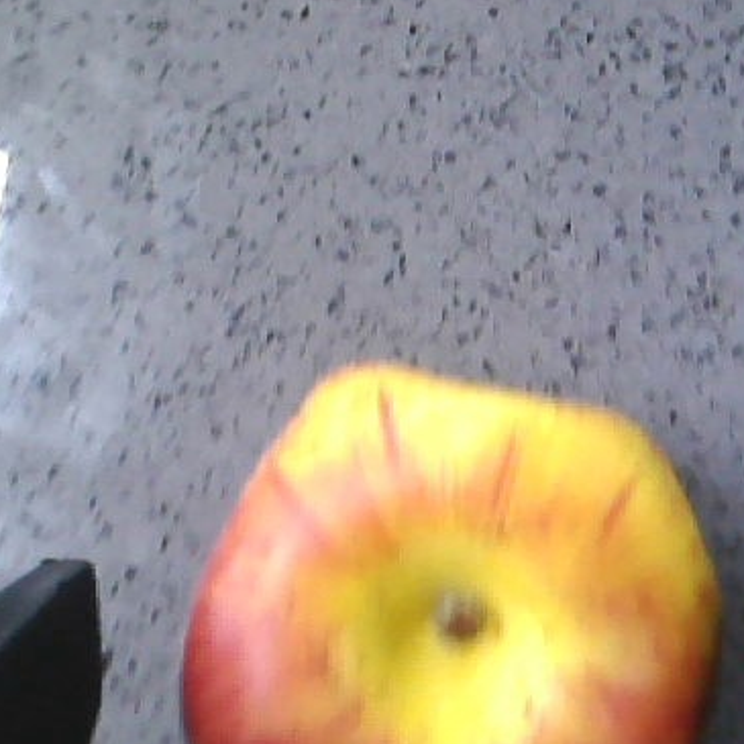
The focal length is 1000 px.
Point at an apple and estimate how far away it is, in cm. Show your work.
Pixel: (451, 641)
Endpoints: (196, 601), (705, 708)
Apparent size = sqrt((705 - 196)^2 + (708 - 601)^2) = 520 px
Physical size ≈ 6.7 cm
Depth = focal length * physical size / apparent size = 1000 * 6.7 / 520 = 12.9 cm
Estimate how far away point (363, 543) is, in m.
0.125
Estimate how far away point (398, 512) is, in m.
0.126
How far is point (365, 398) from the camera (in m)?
0.133
